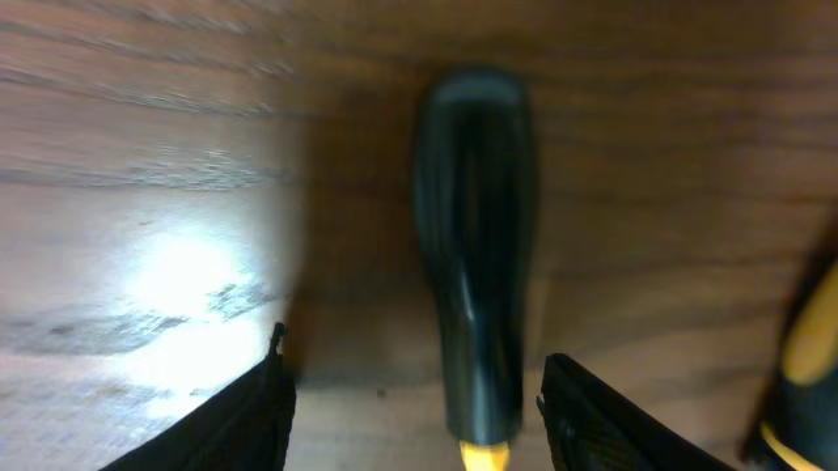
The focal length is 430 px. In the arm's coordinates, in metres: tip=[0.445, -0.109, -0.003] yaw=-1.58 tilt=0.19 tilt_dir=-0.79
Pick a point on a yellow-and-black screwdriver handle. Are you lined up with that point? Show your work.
Yellow-and-black screwdriver handle: pixel (799, 427)
Spot straight below the gripper: (409, 367)
Gap right in the image ≈ 0.093 m
Gap up in the image ≈ -0.013 m
Image right, in the arm's axes = (cos(yaw), sin(yaw)) = (cos(-1.58), sin(-1.58)) = (-0.009, -1.000)
Image up, in the arm's axes = (-sin(yaw), cos(yaw)) = (1.000, -0.009)
Move = gap right × image right + gap up × image up = 0.093 × (-0.009, -1.000) + (-0.013) × (1.000, -0.009) = (-0.014, -0.093) m
Goal = tip + move = (0.445, -0.109) + (-0.014, -0.093) = (0.431, -0.202) m
Length of the move = √((-0.014)² + (-0.093)²) = 0.094 m
Lined up (within 0.02 m)? 0.094 ≥ 0.02, so no
